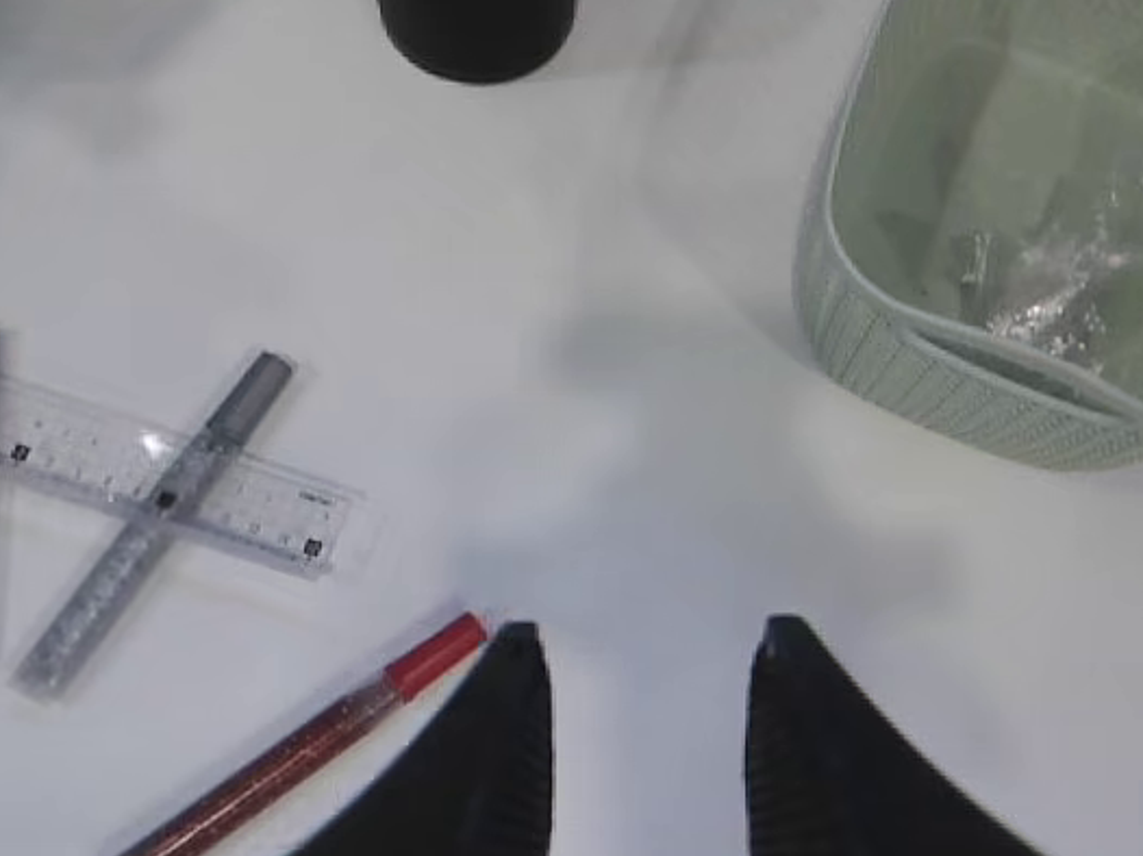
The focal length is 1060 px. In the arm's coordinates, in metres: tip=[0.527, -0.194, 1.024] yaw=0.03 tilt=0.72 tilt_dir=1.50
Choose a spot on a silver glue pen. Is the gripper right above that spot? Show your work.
Silver glue pen: at (142, 535)
Spot straight below the gripper: (572, 709)
Gap right in the picture ≈ -0.141 m
Gap up in the picture ≈ 0.057 m
Picture right, in the arm's axes = (cos(yaw), sin(yaw)) = (cos(0.03), sin(0.03)) = (1.000, 0.030)
Picture up, in the arm's axes = (-sin(yaw), cos(yaw)) = (-0.030, 1.000)
Move = gap right × picture right + gap up × picture up = -0.141 × (1.000, 0.030) + 0.057 × (-0.030, 1.000) = (-0.143, 0.053) m
Goal = tip + move = (0.527, -0.194) + (-0.143, 0.053) = (0.384, -0.141) m
Length of the move = √((-0.143)² + 0.053²) = 0.153 m
Lined up (within 0.02 m)? 0.153 ≥ 0.02, so no
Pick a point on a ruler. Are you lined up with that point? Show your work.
Ruler: at (157, 468)
Spot straight below the gripper: (572, 709)
Gap right in the picture ≈ -0.141 m
Gap up in the picture ≈ 0.081 m
Picture right, in the arm's axes = (cos(yaw), sin(yaw)) = (cos(0.03), sin(0.03)) = (1.000, 0.030)
Picture up, in the arm's axes = (-sin(yaw), cos(yaw)) = (-0.030, 1.000)
Move = gap right × picture right + gap up × picture up = -0.141 × (1.000, 0.030) + 0.081 × (-0.030, 1.000) = (-0.143, 0.077) m
Goal = tip + move = (0.527, -0.194) + (-0.143, 0.077) = (0.384, -0.117) m
Length of the move = √((-0.143)² + 0.077²) = 0.162 m
Lined up (within 0.02 m)? 0.162 ≥ 0.02, so no
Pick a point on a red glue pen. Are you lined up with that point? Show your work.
Red glue pen: at (285, 761)
Spot straight below the gripper: (572, 709)
Gap right in the picture ≈ -0.087 m
Gap up in the picture ≈ -0.014 m
Picture right, in the arm's axes = (cos(yaw), sin(yaw)) = (cos(0.03), sin(0.03)) = (1.000, 0.030)
Picture up, in the arm's axes = (-sin(yaw), cos(yaw)) = (-0.030, 1.000)
Move = gap right × picture right + gap up × picture up = -0.087 × (1.000, 0.030) + (-0.014) × (-0.030, 1.000) = (-0.087, -0.017) m
Goal = tip + move = (0.527, -0.194) + (-0.087, -0.017) = (0.440, -0.211) m
Length of the move = √((-0.087)² + (-0.017)²) = 0.089 m
Lined up (within 0.02 m)? 0.089 ≥ 0.02, so no
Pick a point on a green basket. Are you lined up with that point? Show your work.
Green basket: at (913, 361)
Spot straight below the gripper: (572, 709)
Gap right in the picture ≈ 0.103 m
Gap up in the picture ≈ 0.102 m
Picture right, in the arm's axes = (cos(yaw), sin(yaw)) = (cos(0.03), sin(0.03)) = (1.000, 0.030)
Picture up, in the arm's axes = (-sin(yaw), cos(yaw)) = (-0.030, 1.000)
Move = gap right × picture right + gap up × picture up = 0.103 × (1.000, 0.030) + 0.102 × (-0.030, 1.000) = (0.100, 0.105) m
Goal = tip + move = (0.527, -0.194) + (0.100, 0.105) = (0.627, -0.089) m
Length of the move = √(0.100² + 0.105²) = 0.145 m
Lined up (within 0.02 m)? 0.145 ≥ 0.02, so no
